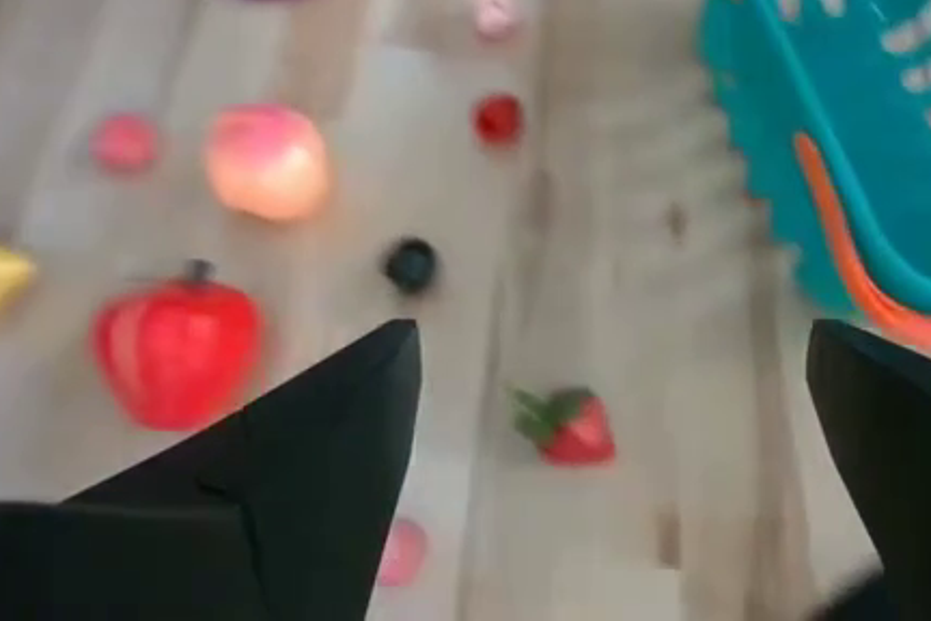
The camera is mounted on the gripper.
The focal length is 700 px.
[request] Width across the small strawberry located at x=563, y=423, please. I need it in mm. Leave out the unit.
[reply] 29
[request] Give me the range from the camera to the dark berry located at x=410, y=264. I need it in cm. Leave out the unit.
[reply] 30.7
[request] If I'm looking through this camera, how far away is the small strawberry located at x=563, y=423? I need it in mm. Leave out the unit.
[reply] 271
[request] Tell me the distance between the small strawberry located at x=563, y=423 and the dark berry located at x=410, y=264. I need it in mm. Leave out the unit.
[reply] 97
